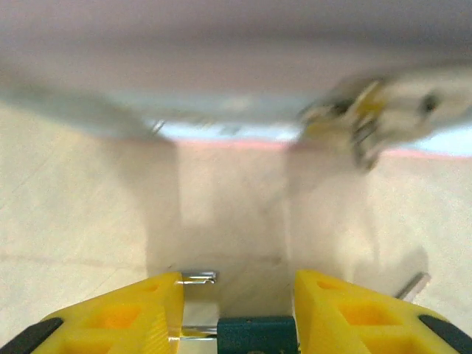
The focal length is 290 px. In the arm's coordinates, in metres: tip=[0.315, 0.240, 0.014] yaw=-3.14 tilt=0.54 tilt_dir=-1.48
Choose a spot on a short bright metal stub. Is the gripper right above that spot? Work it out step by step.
Short bright metal stub: at (199, 278)
Going straight down, the gripper lands at: (237, 284)
Error right in the picture ≈ -0.013 m
Error up in the picture ≈ 0.001 m
Picture right, in the arm's axes = (cos(yaw), sin(yaw)) = (cos(-3.14), sin(-3.14)) = (-1.000, -0.002)
Picture up, in the arm's axes = (-sin(yaw), cos(yaw)) = (0.002, -1.000)
Move = error right · picture right + error up · picture up = -0.013 · (-1.000, -0.002) + 0.001 · (0.002, -1.000) = (0.013, -0.001) m
Goal = tip + move = (0.315, 0.240) + (0.013, -0.001) = (0.328, 0.239) m
Distance to move = √(0.013² + (-0.001)²) = 0.013 m
Lined up (within 0.02 m)? 0.013 < 0.02, so yes
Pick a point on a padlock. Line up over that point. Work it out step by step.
Padlock: at (258, 328)
Going straight down, the gripper lands at: (237, 284)
Error right in the picture ≈ 0.007 m
Error up in the picture ≈ -0.012 m
Picture right, in the arm's axes = (cos(yaw), sin(yaw)) = (cos(-3.14), sin(-3.14)) = (-1.000, -0.002)
Picture up, in the arm's axes = (-sin(yaw), cos(yaw)) = (0.002, -1.000)
Move = error right · picture right + error up · picture up = 0.007 · (-1.000, -0.002) + (-0.012) · (0.002, -1.000) = (-0.007, 0.012) m
Goal = tip + move = (0.315, 0.240) + (-0.007, 0.012) = (0.308, 0.252) m
Distance to move = √((-0.007)² + 0.012²) = 0.014 m
Lined up before moving (within 0.02 m)? 0.014 < 0.02, so yes
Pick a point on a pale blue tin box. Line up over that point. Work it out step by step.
Pale blue tin box: at (184, 88)
Going straight down, the gripper lands at: (237, 284)
Error right in the picture ≈ -0.018 m
Error up in the picture ≈ 0.066 m
Picture right, in the arm's axes = (cos(yaw), sin(yaw)) = (cos(-3.14), sin(-3.14)) = (-1.000, -0.002)
Picture up, in the arm's axes = (-sin(yaw), cos(yaw)) = (0.002, -1.000)
Move = error right · picture right + error up · picture up = -0.018 · (-1.000, -0.002) + 0.066 · (0.002, -1.000) = (0.018, -0.066) m
Goal = tip + move = (0.315, 0.240) + (0.018, -0.066) = (0.333, 0.174) m
Distance to move = √(0.018² + (-0.066)²) = 0.068 m
Lined up before moving (within 0.02 m)? 0.068 ≥ 0.02, so no
